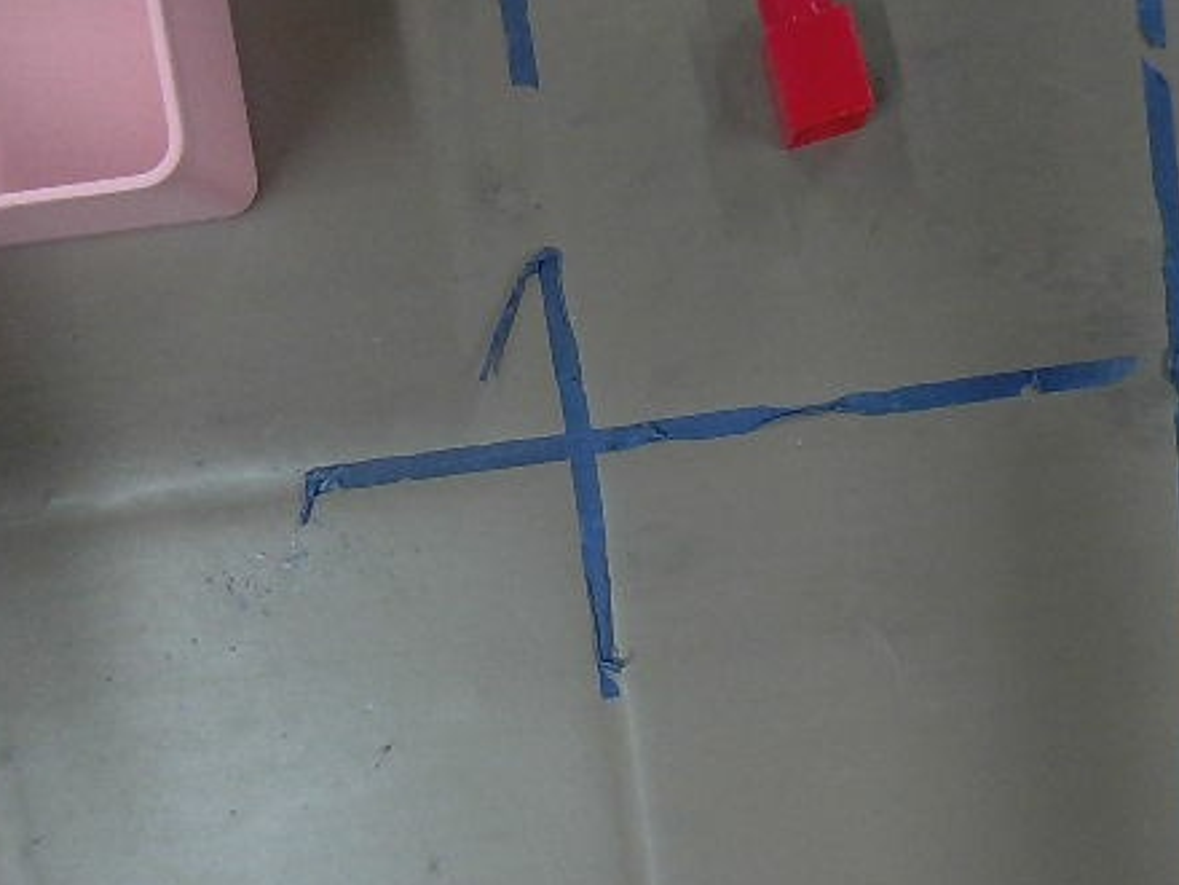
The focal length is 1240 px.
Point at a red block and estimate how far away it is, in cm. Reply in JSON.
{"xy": [815, 65], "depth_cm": 44.1}
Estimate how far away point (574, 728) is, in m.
0.501
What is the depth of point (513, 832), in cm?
50.7
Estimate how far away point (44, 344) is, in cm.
47.4
